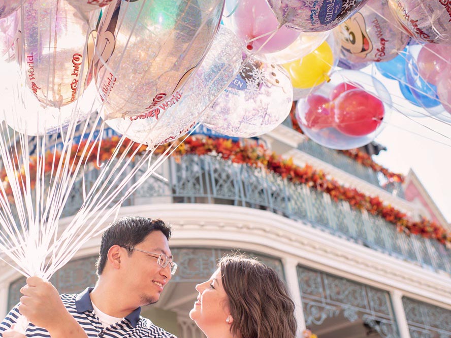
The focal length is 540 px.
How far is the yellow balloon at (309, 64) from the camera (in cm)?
317.8
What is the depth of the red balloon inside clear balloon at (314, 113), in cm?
370.3
